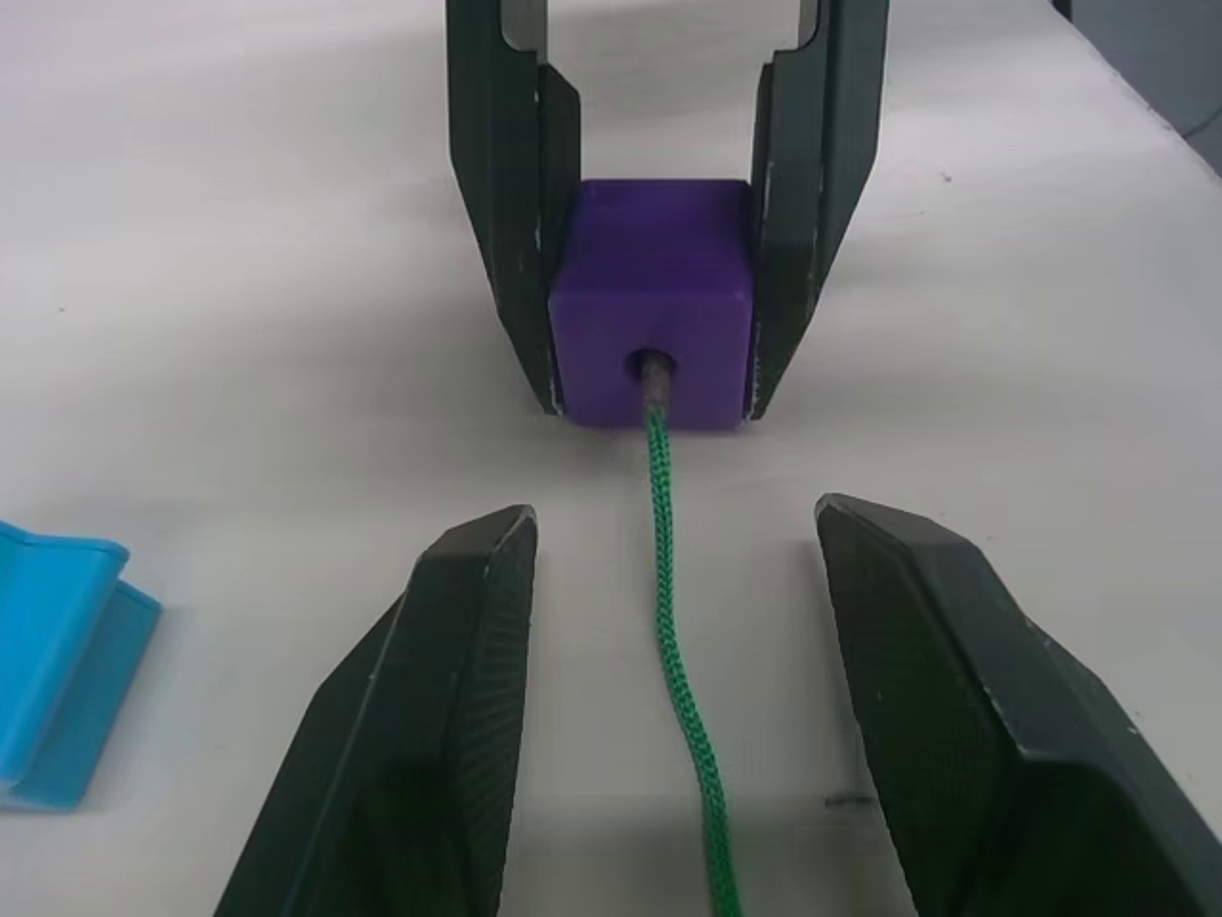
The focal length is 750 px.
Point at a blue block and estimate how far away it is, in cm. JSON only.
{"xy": [79, 625], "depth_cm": 8.8}
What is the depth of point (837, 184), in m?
0.095
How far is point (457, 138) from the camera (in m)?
0.103
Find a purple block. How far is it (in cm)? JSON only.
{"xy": [655, 272], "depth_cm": 10.0}
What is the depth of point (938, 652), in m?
0.063
